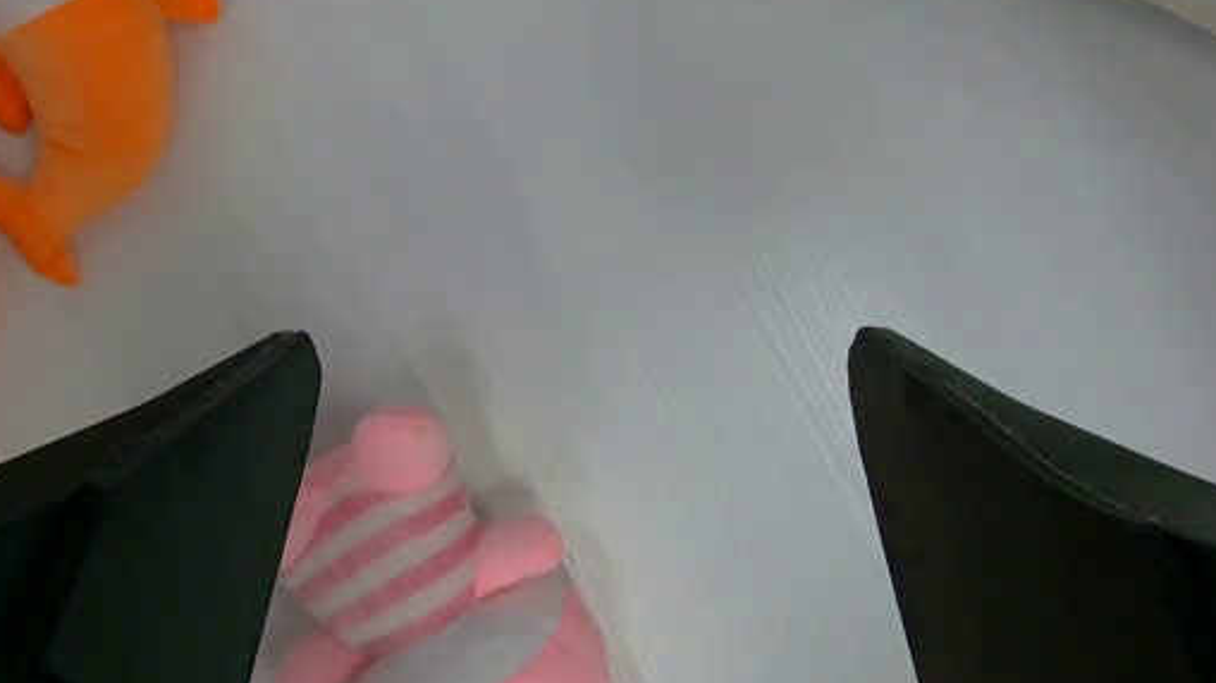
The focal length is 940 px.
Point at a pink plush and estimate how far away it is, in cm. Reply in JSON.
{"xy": [462, 638], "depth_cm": 37.6}
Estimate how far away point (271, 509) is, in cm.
12.8
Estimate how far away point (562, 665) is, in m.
0.38
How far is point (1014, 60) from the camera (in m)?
0.52
